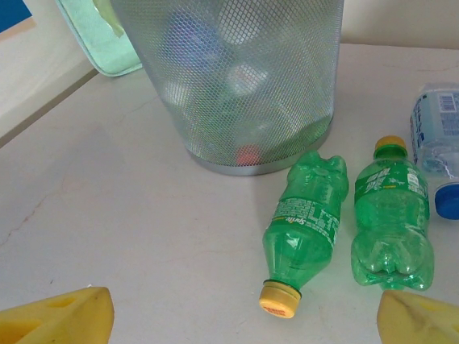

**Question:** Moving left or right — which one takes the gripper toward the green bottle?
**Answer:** Right.

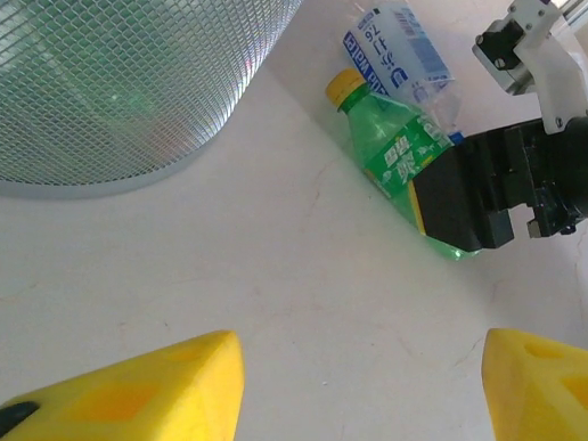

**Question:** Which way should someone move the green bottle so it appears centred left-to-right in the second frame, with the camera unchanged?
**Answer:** Left.

